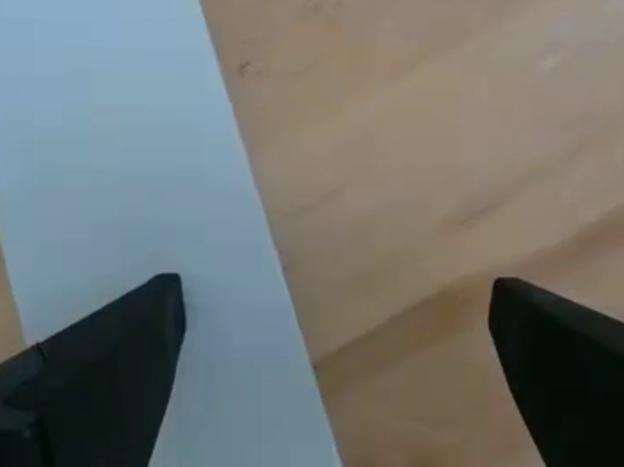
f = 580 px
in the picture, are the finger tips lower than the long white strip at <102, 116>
yes
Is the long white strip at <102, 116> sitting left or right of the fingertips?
left
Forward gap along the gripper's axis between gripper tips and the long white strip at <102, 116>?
1.9 cm
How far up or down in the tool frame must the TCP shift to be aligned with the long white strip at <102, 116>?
up: 3.1 cm
